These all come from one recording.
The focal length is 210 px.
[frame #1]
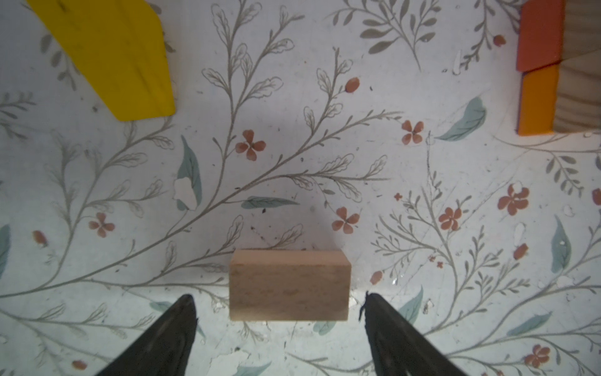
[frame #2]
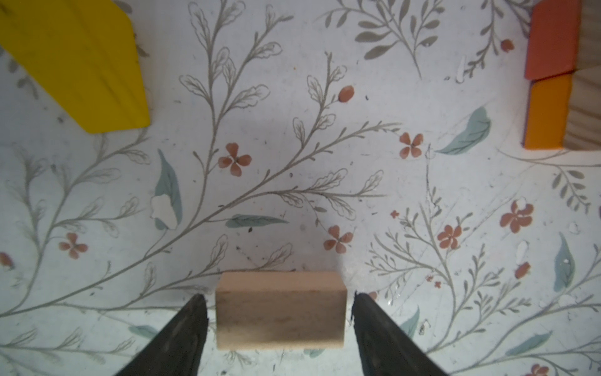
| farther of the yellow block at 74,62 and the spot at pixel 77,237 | the spot at pixel 77,237 |
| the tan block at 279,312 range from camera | 94 mm |
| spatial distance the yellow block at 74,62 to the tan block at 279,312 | 117 mm |
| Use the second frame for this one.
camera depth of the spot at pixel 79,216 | 99 mm |
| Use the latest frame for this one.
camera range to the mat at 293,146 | 98 mm |
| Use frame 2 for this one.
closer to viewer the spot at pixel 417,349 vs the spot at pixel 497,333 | the spot at pixel 417,349 |
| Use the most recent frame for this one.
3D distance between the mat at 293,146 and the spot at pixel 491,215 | 107 mm |
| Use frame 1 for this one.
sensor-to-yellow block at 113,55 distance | 81 mm |
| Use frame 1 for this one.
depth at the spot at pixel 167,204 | 110 mm |
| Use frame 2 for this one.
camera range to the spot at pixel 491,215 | 107 mm |
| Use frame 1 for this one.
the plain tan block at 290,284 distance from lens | 103 mm |
